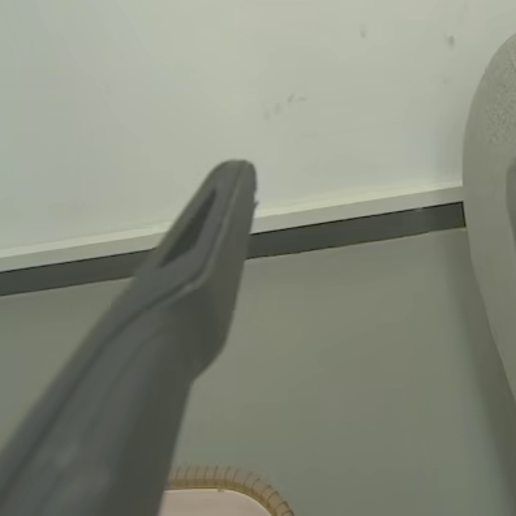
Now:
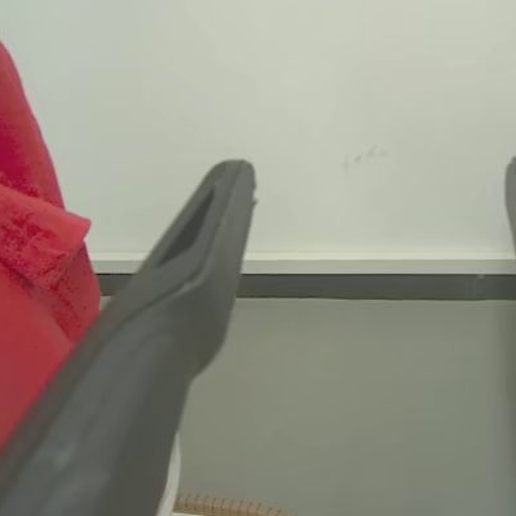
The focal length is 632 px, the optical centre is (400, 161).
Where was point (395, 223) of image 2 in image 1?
[325, 169]
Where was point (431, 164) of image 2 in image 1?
[353, 104]
